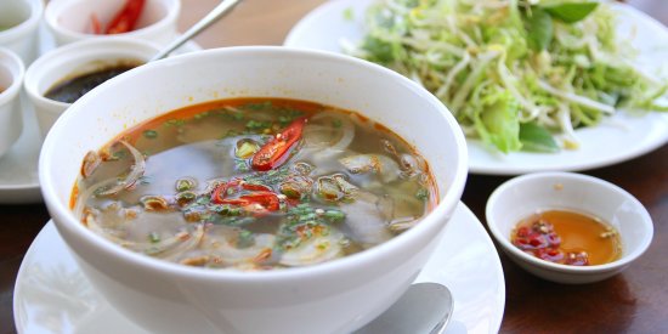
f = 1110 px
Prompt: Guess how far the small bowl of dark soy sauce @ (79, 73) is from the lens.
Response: Roughly 0.650 meters

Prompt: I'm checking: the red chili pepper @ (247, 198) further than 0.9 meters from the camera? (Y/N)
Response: N

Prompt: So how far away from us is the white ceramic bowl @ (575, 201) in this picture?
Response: Roughly 0.608 meters

